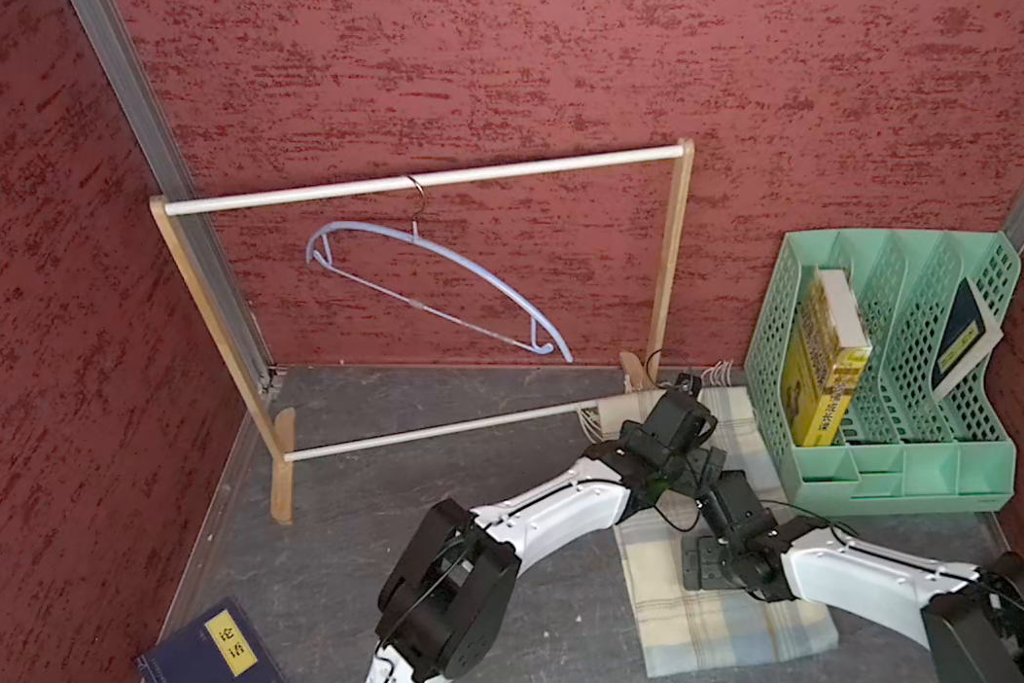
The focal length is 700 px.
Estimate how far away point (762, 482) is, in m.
1.058
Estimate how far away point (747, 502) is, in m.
0.765
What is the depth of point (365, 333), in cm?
121.8
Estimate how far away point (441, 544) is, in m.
0.584
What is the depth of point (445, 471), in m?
1.104
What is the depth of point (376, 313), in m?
1.184
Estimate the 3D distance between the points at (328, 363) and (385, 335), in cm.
12.7
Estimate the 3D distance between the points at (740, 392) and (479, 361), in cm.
46.2
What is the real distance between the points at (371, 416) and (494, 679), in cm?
49.7
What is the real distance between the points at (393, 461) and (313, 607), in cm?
25.9
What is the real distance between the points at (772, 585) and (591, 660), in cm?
30.1
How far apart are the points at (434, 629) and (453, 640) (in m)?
0.023
